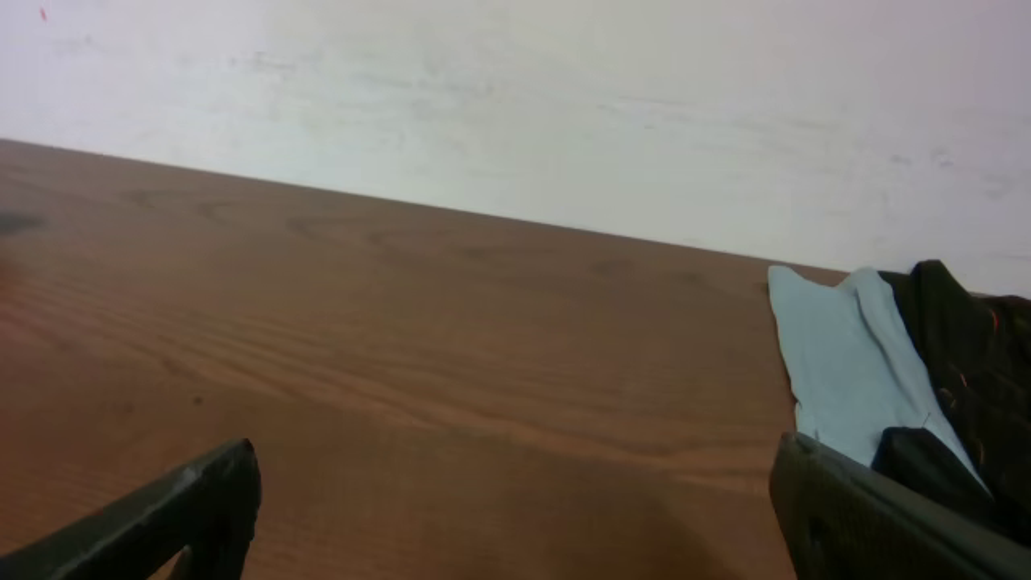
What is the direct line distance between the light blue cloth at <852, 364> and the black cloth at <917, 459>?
Approximately 116 mm
